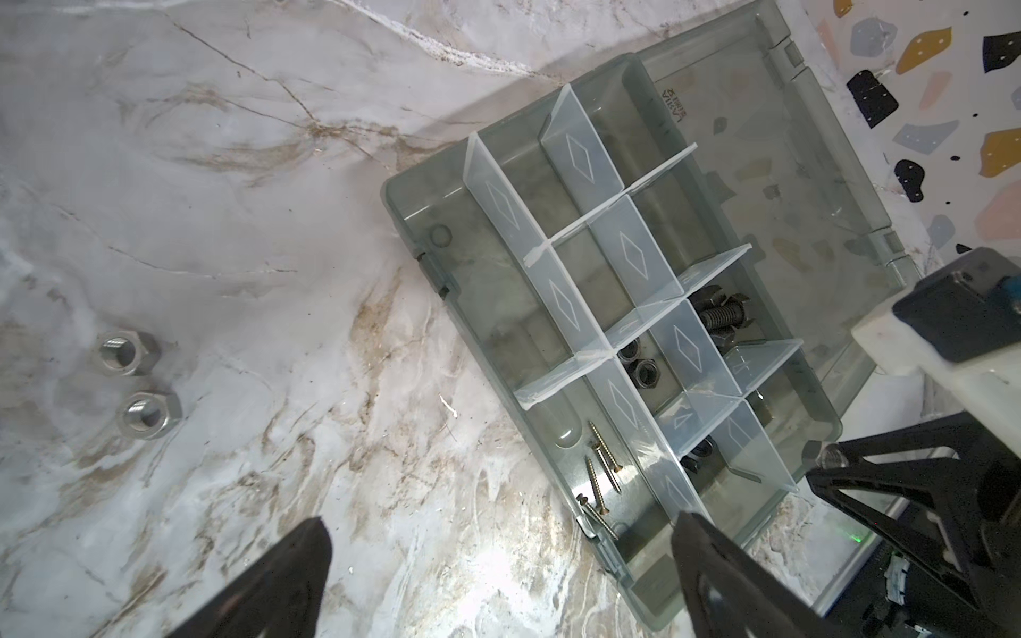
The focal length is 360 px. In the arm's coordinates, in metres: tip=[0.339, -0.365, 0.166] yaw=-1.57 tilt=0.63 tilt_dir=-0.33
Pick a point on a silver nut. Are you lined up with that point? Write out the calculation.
Silver nut: at (150, 410)
Going straight down, the gripper lands at: (448, 446)
Gap right in the picture ≈ -0.172 m
Gap up in the picture ≈ 0.026 m
Picture right, in the arm's axes = (cos(yaw), sin(yaw)) = (cos(-1.57), sin(-1.57)) = (0.001, -1.000)
Picture up, in the arm's axes = (-sin(yaw), cos(yaw)) = (1.000, 0.001)
Move = gap right × picture right + gap up × picture up = -0.172 × (0.001, -1.000) + 0.026 × (1.000, 0.001) = (0.026, 0.172) m
New position = tip + move = (0.339, -0.365) + (0.026, 0.172) = (0.365, -0.193) m
Distance to move = √(0.026² + 0.172²) = 0.174 m
Lined up (within 0.02 m)? 0.174 ≥ 0.02, so no
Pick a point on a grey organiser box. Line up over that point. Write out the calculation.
Grey organiser box: at (678, 176)
Going straight down, the gripper lands at: (448, 446)
Gap right in the picture ≈ 0.163 m
Gap up in the picture ≈ 0.180 m
Picture right, in the arm's axes = (cos(yaw), sin(yaw)) = (cos(-1.57), sin(-1.57)) = (0.001, -1.000)
Picture up, in the arm's axes = (-sin(yaw), cos(yaw)) = (1.000, 0.001)
Move = gap right × picture right + gap up × picture up = 0.163 × (0.001, -1.000) + 0.180 × (1.000, 0.001) = (0.180, -0.163) m
New position = tip + move = (0.339, -0.365) + (0.180, -0.163) = (0.519, -0.528) m
Distance to move = √(0.180² + (-0.163)²) = 0.243 m
Lined up before moving (within 0.02 m)? 0.243 ≥ 0.02, so no
